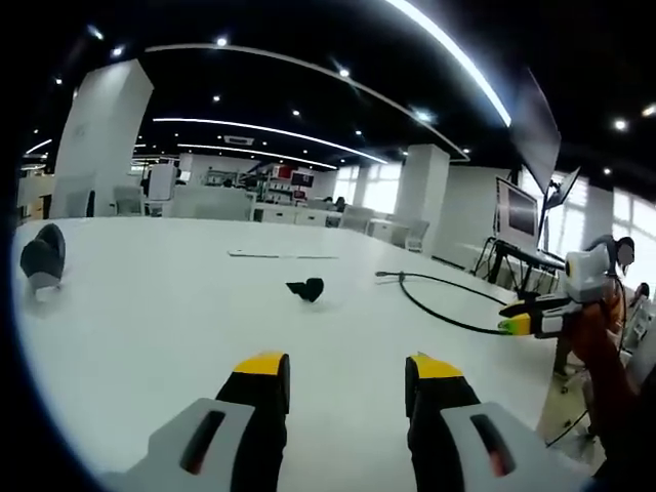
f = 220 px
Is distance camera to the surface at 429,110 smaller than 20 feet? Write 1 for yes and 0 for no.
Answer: 1
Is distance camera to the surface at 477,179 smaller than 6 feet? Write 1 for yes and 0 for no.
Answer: 0
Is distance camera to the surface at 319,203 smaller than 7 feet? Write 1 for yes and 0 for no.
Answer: 0
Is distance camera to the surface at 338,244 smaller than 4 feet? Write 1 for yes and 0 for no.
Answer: 1
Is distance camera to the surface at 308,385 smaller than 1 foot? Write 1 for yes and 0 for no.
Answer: 1
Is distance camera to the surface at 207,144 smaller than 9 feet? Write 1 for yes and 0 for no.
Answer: 0
